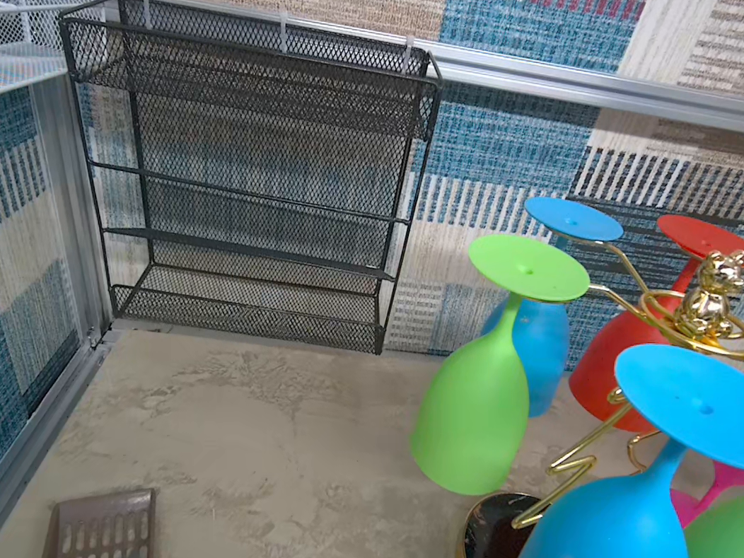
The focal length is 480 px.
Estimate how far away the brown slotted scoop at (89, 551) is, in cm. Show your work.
True span ≈ 8.9 cm
Endpoints: (44, 548), (150, 556)
Span in pixels = sqrt((150 - 44)^2 + (556 - 548)^2) = 106 px
Distance = focal length * true span / span in pixels = 480 * 8.9 / 106 = 40.3 cm
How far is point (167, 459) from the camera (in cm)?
51.7
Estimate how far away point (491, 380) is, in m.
0.331
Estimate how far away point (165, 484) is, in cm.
49.1
